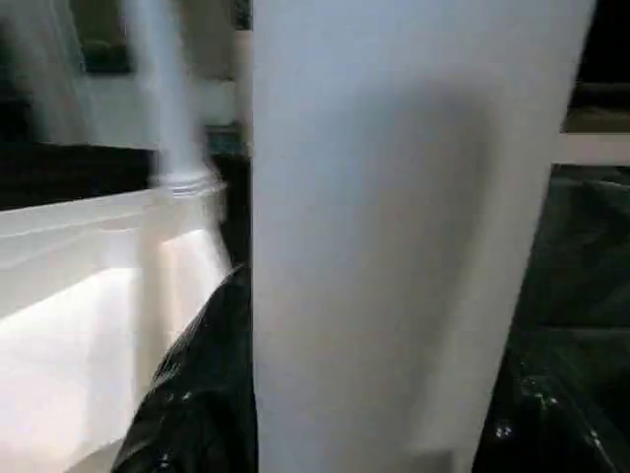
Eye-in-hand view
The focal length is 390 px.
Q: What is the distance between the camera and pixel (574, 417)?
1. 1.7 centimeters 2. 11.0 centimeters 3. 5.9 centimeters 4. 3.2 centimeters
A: 3
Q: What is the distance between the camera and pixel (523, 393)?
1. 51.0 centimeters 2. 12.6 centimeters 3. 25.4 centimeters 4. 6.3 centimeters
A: 4
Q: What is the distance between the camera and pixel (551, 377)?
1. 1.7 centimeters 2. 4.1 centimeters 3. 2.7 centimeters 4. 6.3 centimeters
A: 4
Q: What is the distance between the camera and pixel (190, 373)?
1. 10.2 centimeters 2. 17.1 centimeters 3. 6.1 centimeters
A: 3
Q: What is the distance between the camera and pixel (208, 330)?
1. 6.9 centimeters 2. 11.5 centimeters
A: 1
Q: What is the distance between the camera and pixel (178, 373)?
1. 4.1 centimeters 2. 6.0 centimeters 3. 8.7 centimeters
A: 2
